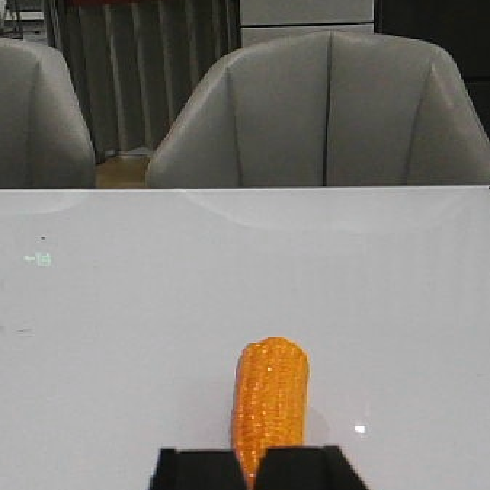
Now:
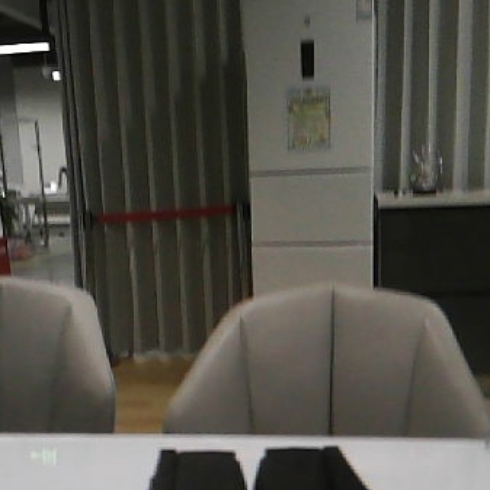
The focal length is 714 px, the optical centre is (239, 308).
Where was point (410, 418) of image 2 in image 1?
[409, 171]
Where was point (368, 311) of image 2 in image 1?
[369, 57]
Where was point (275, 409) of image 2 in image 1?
[266, 167]
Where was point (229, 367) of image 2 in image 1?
[215, 120]
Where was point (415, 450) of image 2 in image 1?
[414, 193]
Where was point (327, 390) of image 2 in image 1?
[322, 146]
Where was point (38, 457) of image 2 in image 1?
[12, 206]
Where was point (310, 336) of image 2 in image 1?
[304, 86]
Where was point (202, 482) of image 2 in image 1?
on the gripper
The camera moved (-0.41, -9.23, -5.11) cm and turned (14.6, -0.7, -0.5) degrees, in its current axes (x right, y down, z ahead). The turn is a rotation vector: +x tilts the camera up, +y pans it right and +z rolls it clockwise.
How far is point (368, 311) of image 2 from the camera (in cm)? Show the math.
Match in image 1: (369, 57)
Lens distortion: small
Without the rotation = (369, 57) rotated by (-14.6, 0.7, 0.5) degrees = (372, 249)
Shift in y = 249 - 311 = -62 px
Pixels from centre = 249 - 308 = -59 px
Depth = (focal length × move down - pixels from centre × move ahead) / shift = (714 × (-9.23) - (-59) × (-5.11)) / (-62) = (-6590.22 - 301.49) / (-62) = -6891.71 / (-62) = 111.2 cm
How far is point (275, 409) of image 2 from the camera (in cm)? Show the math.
Match in image 1: (266, 167)
Lens distortion: small
Without the rotation = (266, 167) rotated by (-14.6, 0.7, 0.5) degrees = (275, 351)
Shift in y = 351 - 409 = -58 px
Pixels from centre = 351 - 308 = 43 px
Depth = (focal length × move down - pixels from centre × move ahead) / shift = (714 × (-9.23) - 43 × (-5.11)) / (-58) = (-6590.22 - (-219.73)) / (-58) = -6370.49 / (-58) = 109.8 cm
